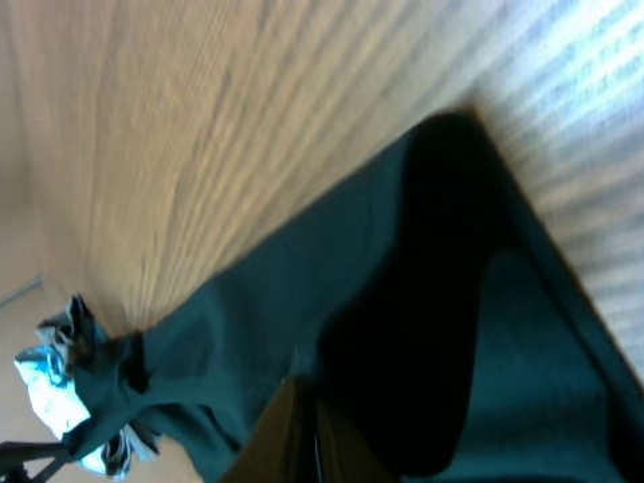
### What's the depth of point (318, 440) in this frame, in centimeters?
Its depth is about 6.7 cm.

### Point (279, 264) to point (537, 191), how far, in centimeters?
It's about 13.8 cm.

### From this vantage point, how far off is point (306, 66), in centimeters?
Roughly 16.9 cm from the viewpoint.

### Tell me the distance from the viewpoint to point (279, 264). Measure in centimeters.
23.4 cm, roughly.

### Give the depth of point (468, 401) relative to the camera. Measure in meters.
Depth: 0.168 m.

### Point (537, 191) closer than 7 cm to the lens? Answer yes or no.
no

